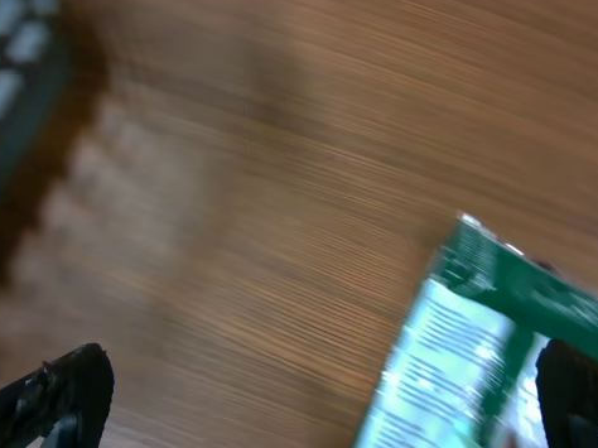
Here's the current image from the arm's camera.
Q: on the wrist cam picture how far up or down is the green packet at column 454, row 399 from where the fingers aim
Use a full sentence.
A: From the hand camera's perspective, the green packet at column 454, row 399 is offset from the gripper centerline by 12.1 cm down.
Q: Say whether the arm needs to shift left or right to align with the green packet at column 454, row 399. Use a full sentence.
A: Relative to the gripper, the green packet at column 454, row 399 is on the right.
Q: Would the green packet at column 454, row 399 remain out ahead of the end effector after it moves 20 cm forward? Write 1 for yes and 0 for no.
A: 0
